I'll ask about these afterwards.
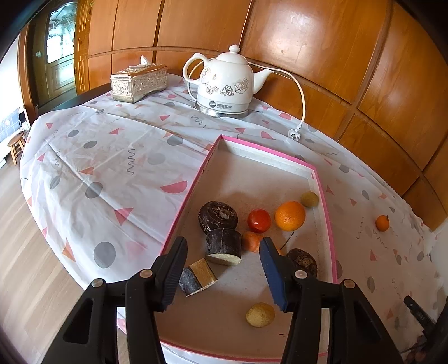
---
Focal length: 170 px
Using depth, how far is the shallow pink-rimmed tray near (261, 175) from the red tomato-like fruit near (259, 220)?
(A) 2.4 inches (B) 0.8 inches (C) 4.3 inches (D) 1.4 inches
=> (C)
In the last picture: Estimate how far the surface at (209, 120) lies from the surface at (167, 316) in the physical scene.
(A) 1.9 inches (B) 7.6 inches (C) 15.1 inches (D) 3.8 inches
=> (C)
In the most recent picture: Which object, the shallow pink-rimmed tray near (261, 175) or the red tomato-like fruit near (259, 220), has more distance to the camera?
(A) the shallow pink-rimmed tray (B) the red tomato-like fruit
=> (A)
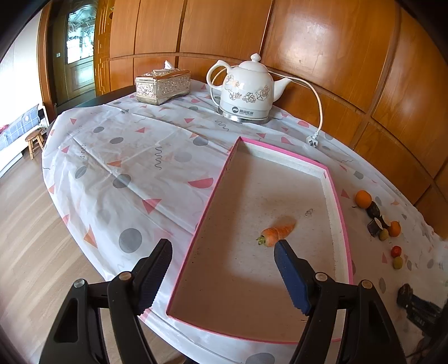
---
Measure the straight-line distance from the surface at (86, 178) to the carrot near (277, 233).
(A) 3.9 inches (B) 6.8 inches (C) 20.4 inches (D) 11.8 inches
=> (D)
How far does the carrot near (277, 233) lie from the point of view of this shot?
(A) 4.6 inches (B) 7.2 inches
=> (B)
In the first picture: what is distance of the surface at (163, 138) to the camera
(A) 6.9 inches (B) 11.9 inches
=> (B)
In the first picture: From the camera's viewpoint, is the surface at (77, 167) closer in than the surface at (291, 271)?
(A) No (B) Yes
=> (A)
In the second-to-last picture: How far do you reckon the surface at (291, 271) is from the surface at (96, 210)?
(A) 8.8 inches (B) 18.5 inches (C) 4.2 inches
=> (A)
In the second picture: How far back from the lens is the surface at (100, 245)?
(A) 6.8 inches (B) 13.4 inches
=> (A)
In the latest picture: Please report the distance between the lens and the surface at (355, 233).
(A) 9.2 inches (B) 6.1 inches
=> (A)
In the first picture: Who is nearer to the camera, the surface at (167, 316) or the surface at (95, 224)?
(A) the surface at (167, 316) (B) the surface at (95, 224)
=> (A)
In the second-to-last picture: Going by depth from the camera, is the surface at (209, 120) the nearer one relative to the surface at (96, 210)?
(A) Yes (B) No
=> (B)
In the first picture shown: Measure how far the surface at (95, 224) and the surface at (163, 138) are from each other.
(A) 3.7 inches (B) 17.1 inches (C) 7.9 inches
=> (C)
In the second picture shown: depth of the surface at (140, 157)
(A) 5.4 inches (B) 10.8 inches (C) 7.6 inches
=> (B)
